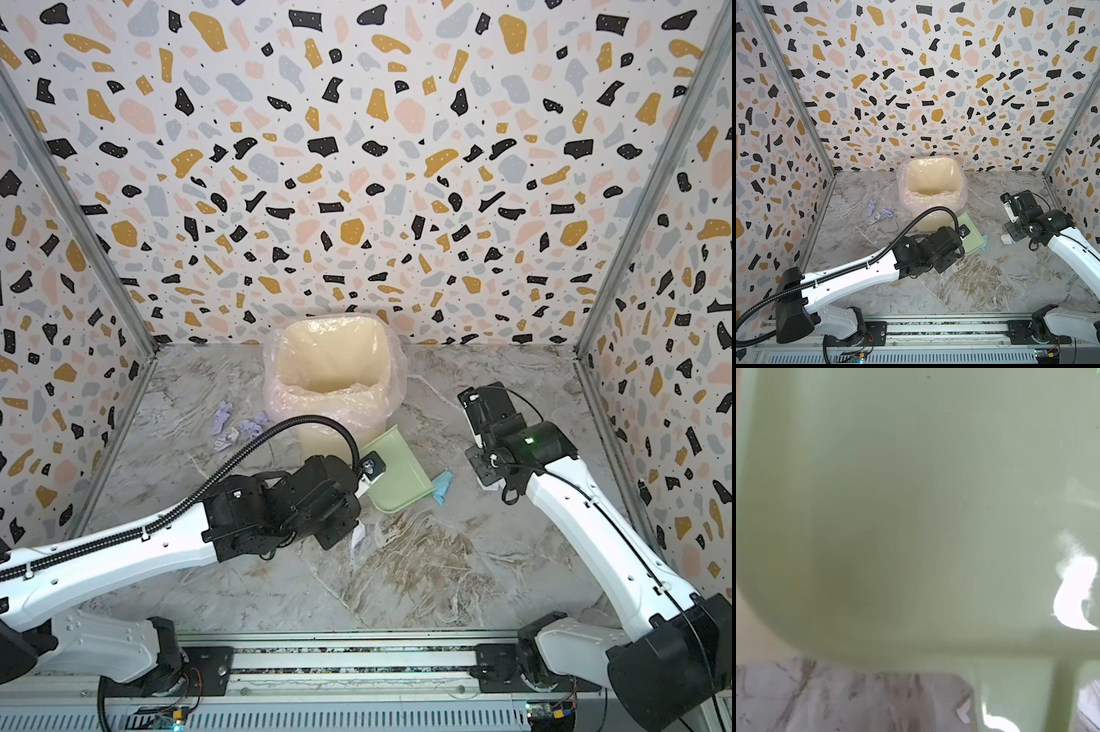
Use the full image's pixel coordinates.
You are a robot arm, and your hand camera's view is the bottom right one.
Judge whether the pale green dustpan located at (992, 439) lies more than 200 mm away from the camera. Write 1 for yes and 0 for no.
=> 0
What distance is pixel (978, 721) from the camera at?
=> 84 mm
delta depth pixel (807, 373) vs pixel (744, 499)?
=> 25 mm
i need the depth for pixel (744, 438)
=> 99 mm
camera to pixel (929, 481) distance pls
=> 117 mm
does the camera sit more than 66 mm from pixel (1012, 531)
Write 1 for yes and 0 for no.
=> 1
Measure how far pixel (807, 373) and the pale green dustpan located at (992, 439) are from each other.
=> 49 mm
